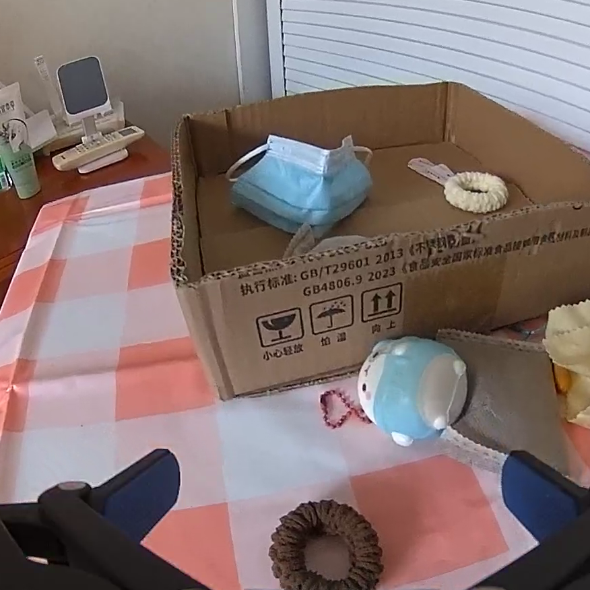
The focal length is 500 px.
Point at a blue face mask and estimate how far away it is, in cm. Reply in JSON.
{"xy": [302, 186], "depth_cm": 29.6}
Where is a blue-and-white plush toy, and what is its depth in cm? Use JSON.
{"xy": [414, 388], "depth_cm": 20.1}
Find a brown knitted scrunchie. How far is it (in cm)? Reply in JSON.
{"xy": [325, 547], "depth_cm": 18.8}
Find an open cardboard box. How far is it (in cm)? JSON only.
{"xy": [414, 301], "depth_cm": 23.5}
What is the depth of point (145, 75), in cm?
80.1
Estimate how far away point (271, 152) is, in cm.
33.2
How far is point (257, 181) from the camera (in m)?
0.32
